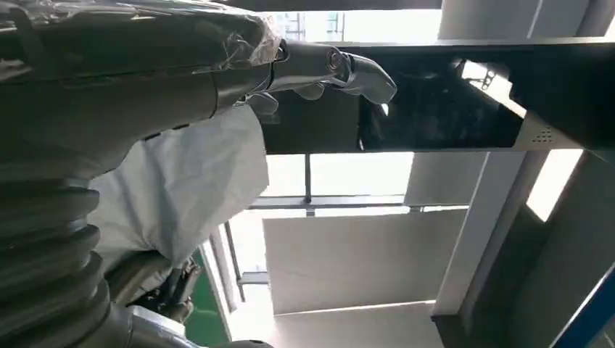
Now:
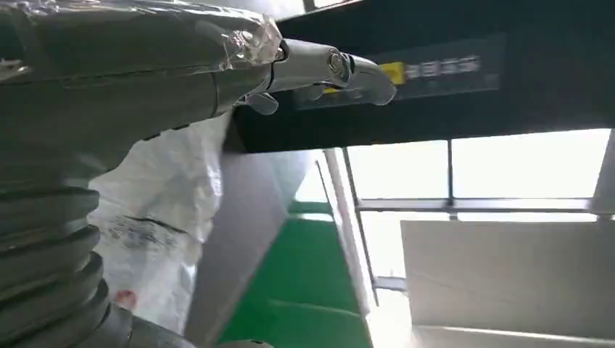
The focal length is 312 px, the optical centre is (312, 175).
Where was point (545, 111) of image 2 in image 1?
[308, 137]
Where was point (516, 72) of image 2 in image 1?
[289, 111]
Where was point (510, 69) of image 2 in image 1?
[286, 108]
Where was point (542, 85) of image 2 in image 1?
[304, 121]
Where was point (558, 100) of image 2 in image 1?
[314, 131]
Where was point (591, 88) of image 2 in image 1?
[329, 126]
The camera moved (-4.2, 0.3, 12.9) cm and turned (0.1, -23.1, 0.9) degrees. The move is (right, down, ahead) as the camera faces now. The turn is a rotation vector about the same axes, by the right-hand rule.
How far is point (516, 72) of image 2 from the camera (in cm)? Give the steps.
Match in image 1: (289, 111)
Lens distortion: small
With the camera's turn undone = (289, 111) rotated by (-0.1, 23.1, -0.9) degrees = (418, 108)
Parallax in x = 418 - 516 = -98 px
Pixels from centre = 418 - 312 = 106 px
Depth = (focal length * move right - pixels from centre * move ahead) / parallax = (312 * (-4.2) - 106 * 12.9) / (-98) = (-1310.4 - 1367.4) / (-98) = -2677.8 / (-98) = 27.3 cm
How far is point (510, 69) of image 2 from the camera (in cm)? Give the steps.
Match in image 1: (286, 108)
Lens distortion: small
With the camera's turn undone = (286, 108) rotated by (-0.1, 23.1, -0.9) degrees = (414, 105)
Parallax in x = 414 - 510 = -96 px
Pixels from centre = 414 - 312 = 102 px
Depth = (focal length * move right - pixels from centre * move ahead) / parallax = (312 * (-4.2) - 102 * 12.9) / (-96) = (-1310.4 - 1315.8) / (-96) = -2626.2 / (-96) = 27.4 cm
